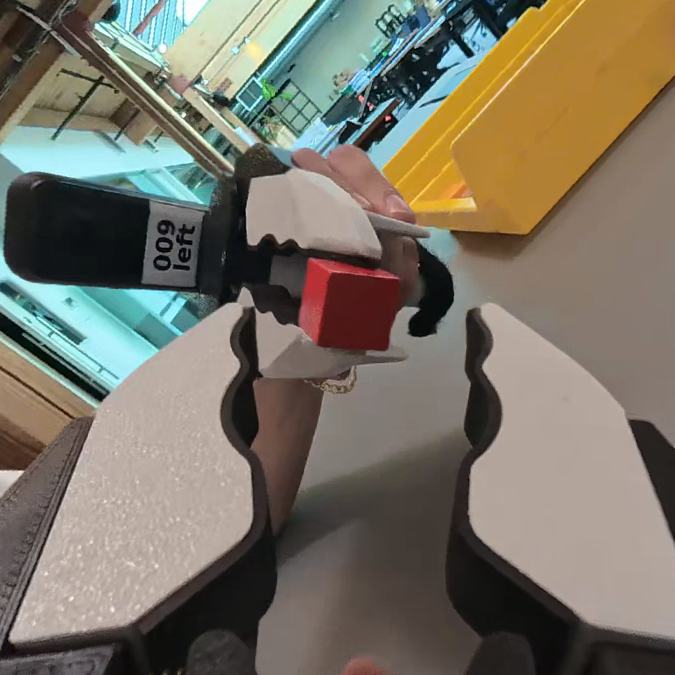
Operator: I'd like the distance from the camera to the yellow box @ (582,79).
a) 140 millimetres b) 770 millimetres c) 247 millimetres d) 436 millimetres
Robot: d
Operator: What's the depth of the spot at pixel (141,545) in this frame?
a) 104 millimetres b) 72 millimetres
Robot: b
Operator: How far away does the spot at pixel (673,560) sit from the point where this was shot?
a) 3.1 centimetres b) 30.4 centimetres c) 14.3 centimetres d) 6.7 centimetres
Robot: d
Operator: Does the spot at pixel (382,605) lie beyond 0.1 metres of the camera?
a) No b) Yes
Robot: b
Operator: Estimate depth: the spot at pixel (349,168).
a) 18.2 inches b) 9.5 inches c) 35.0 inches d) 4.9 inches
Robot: b
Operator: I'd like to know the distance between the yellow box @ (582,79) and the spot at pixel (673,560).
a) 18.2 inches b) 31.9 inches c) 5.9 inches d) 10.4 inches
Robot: a
